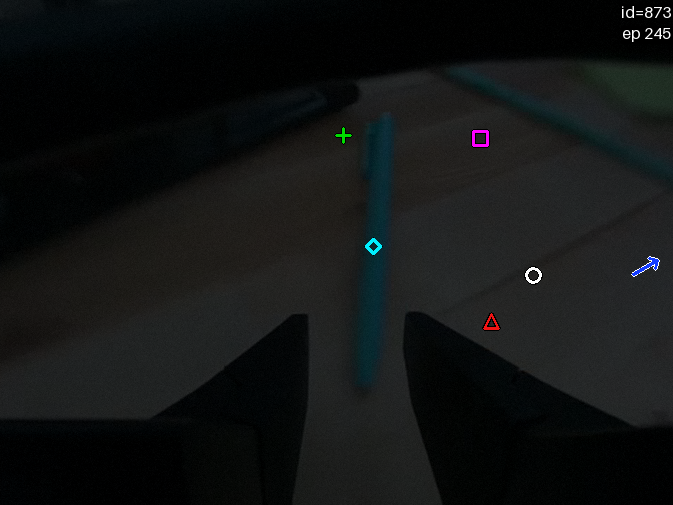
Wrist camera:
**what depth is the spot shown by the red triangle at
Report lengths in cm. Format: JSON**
{"estimate_cm": 15.6}

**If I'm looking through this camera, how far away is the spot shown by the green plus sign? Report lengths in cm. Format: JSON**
{"estimate_cm": 21.6}

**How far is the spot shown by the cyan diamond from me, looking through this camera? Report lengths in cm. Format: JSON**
{"estimate_cm": 16.7}

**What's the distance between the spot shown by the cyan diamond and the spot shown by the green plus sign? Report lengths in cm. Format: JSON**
{"estimate_cm": 7.3}

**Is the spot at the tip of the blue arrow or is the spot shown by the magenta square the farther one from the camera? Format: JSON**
{"estimate": "spot shown by the magenta square"}

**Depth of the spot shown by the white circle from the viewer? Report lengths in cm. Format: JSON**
{"estimate_cm": 17.4}

